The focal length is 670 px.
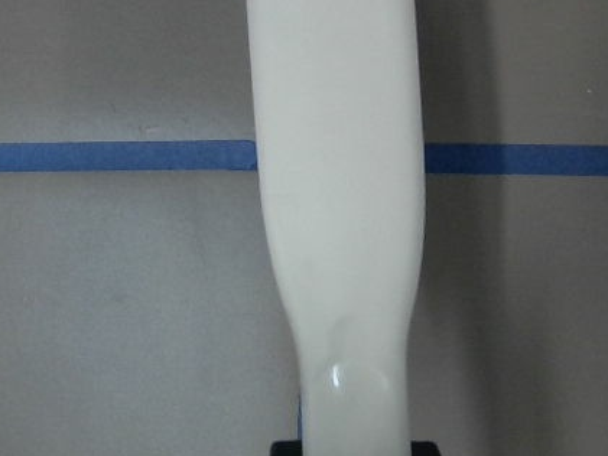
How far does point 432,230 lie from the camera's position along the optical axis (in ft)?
0.737

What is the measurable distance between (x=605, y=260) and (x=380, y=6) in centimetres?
12.5

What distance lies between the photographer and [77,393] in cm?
24.1

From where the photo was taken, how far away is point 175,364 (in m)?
0.237

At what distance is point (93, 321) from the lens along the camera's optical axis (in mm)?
239

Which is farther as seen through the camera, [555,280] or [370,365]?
[555,280]

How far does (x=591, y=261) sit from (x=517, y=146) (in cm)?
4.6

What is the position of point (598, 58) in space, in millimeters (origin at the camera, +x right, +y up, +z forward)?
(95, 55, 215)

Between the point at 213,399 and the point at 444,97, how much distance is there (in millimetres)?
131

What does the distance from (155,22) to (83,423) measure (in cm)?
14.5

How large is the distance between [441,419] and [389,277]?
0.103 meters

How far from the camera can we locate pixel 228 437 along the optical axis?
0.779 ft

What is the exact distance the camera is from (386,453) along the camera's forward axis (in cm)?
14.2

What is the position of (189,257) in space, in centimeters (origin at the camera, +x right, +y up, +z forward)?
(-4.0, -1.0, 23.4)

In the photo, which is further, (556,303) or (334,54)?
(556,303)

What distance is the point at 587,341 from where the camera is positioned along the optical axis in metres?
0.224

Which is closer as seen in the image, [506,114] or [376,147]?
[376,147]

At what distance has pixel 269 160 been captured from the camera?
154 mm

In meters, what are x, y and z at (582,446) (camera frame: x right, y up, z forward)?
(0.096, -0.075, 0.227)

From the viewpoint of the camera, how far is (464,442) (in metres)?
0.230

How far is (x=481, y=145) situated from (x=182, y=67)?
10.4 centimetres
